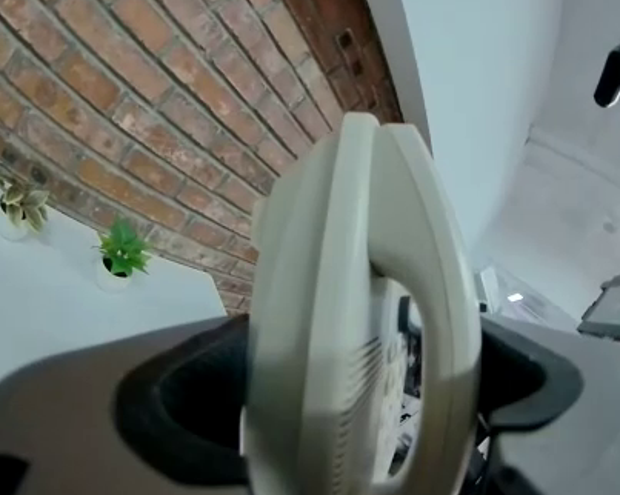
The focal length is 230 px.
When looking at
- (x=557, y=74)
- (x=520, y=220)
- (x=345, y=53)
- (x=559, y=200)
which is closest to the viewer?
(x=345, y=53)

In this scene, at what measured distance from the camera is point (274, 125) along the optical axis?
1.423 feet

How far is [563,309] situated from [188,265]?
13.625ft

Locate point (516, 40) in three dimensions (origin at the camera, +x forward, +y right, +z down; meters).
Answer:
(0.422, 0.734, -0.747)

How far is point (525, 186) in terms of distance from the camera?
188.8 centimetres

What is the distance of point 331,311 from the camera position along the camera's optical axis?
0.213 ft

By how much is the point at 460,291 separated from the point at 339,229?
0.133 feet

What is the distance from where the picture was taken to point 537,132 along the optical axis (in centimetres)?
120.8

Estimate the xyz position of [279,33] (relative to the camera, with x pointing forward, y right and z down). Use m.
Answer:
(0.309, -0.073, -0.371)

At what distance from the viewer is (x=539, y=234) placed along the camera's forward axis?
2087 mm

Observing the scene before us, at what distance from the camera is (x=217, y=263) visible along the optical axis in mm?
588

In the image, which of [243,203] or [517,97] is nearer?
[243,203]

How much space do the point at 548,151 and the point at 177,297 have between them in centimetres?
261.7

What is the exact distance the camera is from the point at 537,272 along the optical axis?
2.27 m

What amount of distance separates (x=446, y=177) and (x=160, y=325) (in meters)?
0.92

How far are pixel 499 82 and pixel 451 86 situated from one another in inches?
15.78

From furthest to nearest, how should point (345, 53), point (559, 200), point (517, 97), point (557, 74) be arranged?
point (559, 200)
point (557, 74)
point (517, 97)
point (345, 53)

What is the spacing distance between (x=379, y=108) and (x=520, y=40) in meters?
0.74

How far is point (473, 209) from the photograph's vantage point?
1319mm

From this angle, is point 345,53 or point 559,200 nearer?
point 345,53

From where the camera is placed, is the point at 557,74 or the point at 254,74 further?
the point at 557,74

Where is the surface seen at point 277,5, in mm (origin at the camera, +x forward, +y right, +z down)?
(271, -79, -403)

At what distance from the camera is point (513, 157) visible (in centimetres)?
129.8
